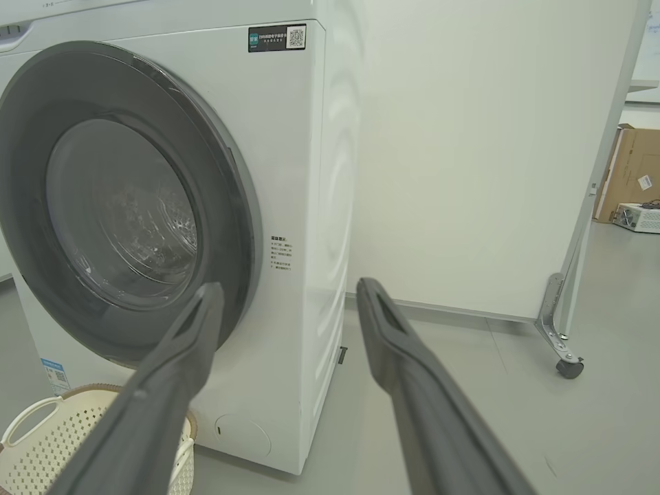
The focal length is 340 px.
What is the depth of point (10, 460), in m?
0.517
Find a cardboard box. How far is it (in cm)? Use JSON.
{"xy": [645, 160], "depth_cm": 218.4}
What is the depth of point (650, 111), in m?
2.276
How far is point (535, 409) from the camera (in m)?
0.801
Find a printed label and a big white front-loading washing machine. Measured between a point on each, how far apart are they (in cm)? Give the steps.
Printed label: pixel (273, 38), depth ≈ 37.4 cm
Big white front-loading washing machine: pixel (166, 108), depth ≈ 40.7 cm
Difference across the image ≈ 14.6 cm
Depth difference = 40.7 - 37.4 = 3.3 cm
Total distance = √(difference across the image² + depth difference²) = √(14.6² + 3.3²) = 15.0 cm
